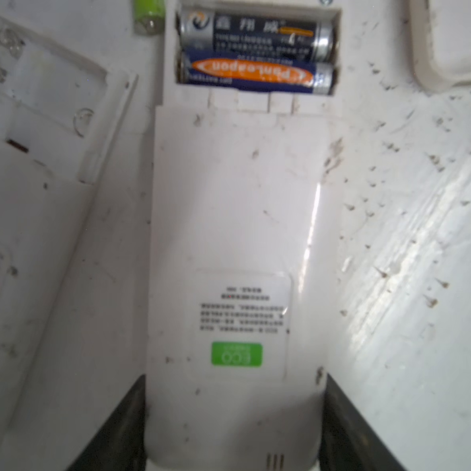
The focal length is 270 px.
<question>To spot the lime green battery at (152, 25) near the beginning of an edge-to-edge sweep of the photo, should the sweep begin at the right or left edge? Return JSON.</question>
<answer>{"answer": "left"}</answer>
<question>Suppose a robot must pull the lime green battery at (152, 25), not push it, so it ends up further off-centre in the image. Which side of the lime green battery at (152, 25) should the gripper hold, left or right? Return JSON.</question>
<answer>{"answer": "left"}</answer>
